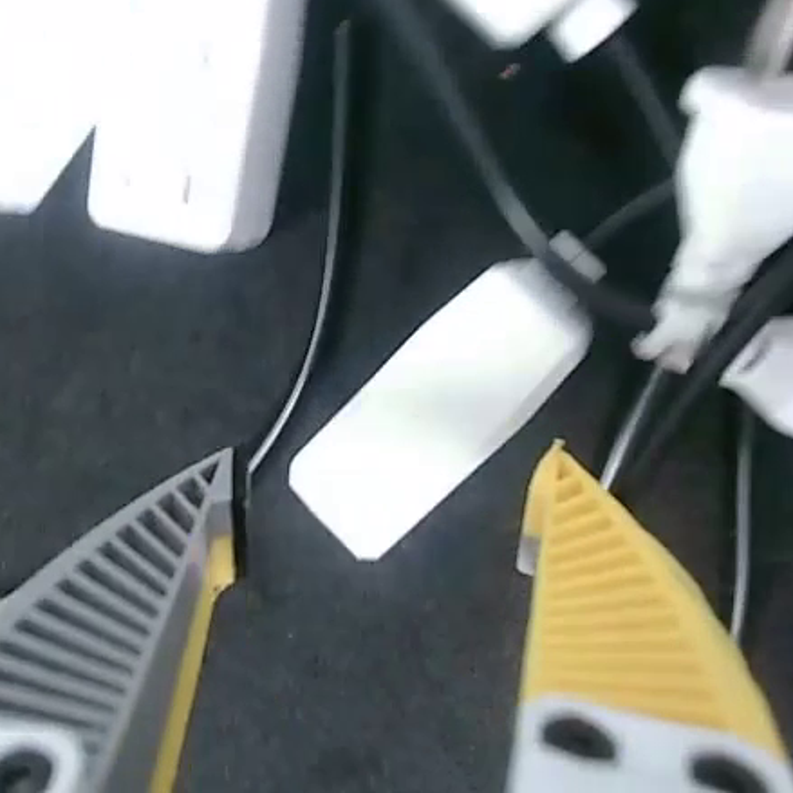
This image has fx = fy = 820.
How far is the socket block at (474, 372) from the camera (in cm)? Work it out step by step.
Physical span: about 5.3 cm
Endpoints: (323, 524), (561, 286)
Span in pixels = sqrt((561 - 323)^2 + (524 - 286)^2) = 337 px
Depth = focal length * physical span / span in pixels = 820 * 5.3 / 337 = 12.9 cm
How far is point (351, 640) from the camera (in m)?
0.168
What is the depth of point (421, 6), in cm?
14.1
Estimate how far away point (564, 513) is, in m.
0.108
